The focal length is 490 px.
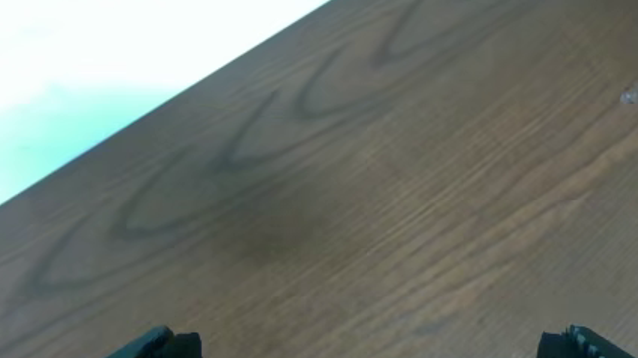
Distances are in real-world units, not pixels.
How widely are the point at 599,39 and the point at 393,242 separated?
321mm

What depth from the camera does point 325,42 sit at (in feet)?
1.79

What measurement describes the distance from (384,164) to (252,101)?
15.8cm

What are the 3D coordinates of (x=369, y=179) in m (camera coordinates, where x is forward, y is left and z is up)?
(0.463, -0.049, -0.001)

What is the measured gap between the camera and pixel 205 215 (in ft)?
1.55

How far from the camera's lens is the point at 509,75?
49.3 centimetres

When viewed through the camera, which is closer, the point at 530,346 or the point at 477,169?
the point at 530,346

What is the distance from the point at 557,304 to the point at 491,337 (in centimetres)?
6.3

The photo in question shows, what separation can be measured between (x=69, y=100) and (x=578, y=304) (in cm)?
48.3

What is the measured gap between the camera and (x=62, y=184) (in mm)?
510

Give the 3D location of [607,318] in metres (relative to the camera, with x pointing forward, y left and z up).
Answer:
(0.375, -0.236, -0.114)

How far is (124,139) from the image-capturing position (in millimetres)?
525

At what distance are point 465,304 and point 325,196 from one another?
0.523 feet

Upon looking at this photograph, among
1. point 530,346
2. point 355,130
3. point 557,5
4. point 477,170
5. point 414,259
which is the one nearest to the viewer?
point 530,346

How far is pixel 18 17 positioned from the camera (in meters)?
0.39

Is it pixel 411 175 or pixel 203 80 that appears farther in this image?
pixel 203 80

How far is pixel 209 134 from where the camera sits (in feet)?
1.68

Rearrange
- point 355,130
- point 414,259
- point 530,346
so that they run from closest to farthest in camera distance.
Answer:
point 530,346, point 414,259, point 355,130

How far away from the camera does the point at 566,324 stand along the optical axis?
37.8 cm

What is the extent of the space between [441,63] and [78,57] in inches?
13.56

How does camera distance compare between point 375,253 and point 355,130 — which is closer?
point 375,253

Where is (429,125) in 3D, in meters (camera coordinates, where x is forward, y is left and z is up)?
(0.480, -0.111, 0.053)

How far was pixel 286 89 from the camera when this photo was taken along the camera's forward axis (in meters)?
0.53
